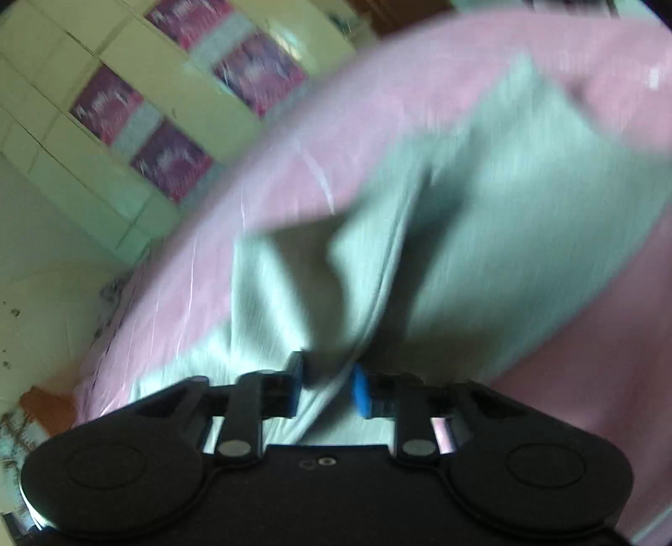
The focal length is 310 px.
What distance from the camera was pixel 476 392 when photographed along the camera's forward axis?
8.1cm

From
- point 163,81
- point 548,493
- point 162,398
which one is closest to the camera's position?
point 548,493

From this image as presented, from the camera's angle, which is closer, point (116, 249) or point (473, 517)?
point (473, 517)

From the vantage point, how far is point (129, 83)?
1.215 meters

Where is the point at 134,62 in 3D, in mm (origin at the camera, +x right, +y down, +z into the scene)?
(-1184, -1332, 1147)

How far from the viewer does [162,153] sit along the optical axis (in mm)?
1544

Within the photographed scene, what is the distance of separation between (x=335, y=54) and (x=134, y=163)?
1361mm

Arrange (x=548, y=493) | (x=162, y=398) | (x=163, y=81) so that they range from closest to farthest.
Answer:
1. (x=548, y=493)
2. (x=162, y=398)
3. (x=163, y=81)

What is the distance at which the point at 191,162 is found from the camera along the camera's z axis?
1.629m

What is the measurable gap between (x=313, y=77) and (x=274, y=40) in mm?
332

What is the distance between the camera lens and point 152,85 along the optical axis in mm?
1275

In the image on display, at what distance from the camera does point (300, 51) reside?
137.0cm

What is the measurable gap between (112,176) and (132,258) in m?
0.572

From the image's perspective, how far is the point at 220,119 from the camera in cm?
152.7

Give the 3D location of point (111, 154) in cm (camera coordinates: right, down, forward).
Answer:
(-139.5, -84.9, 141.9)

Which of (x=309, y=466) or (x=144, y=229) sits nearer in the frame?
(x=309, y=466)

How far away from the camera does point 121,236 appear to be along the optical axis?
168.3 centimetres

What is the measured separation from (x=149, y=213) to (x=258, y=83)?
1041mm

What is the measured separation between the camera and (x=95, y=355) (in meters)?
1.076

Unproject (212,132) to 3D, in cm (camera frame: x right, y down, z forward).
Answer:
(-73.9, -93.6, 156.1)

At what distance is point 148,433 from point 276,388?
0.046m

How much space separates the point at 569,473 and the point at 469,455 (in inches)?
0.89

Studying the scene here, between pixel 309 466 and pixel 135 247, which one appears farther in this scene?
pixel 135 247
